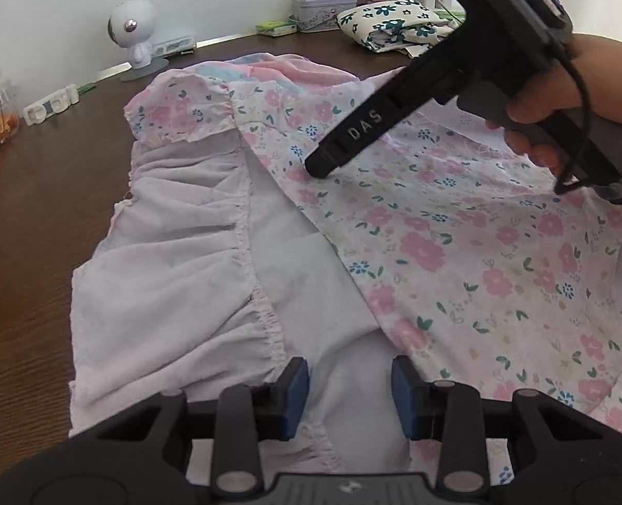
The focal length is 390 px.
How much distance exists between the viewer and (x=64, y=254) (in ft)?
0.82

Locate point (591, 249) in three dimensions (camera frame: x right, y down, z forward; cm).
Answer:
(16.7, -0.5, 18.7)

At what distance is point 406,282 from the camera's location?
18.3 cm

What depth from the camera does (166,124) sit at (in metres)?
0.29

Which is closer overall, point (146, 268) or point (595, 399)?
point (595, 399)

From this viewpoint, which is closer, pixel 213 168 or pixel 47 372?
pixel 47 372

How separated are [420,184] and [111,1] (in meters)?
0.64

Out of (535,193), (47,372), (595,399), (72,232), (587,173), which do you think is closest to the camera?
(595,399)

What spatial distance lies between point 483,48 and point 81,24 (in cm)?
68.9

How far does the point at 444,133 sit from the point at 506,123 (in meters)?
0.11

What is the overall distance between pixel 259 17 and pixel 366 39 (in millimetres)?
278

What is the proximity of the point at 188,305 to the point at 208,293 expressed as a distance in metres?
0.01

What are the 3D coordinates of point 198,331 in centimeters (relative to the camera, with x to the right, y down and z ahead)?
(-5.2, 3.5, 17.0)

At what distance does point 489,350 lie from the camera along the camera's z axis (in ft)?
0.51

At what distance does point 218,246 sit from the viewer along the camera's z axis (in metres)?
0.21

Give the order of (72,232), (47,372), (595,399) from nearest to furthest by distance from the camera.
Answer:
(595,399) → (47,372) → (72,232)

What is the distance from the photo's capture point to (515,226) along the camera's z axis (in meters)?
0.20

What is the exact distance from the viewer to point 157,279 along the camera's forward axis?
193 mm

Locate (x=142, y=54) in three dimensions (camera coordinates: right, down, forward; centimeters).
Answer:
(-27.6, -31.8, 51.9)

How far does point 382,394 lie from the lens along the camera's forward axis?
0.15 meters

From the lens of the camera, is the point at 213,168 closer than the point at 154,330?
No

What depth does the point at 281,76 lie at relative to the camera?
40.6cm

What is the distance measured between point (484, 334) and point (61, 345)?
0.23m
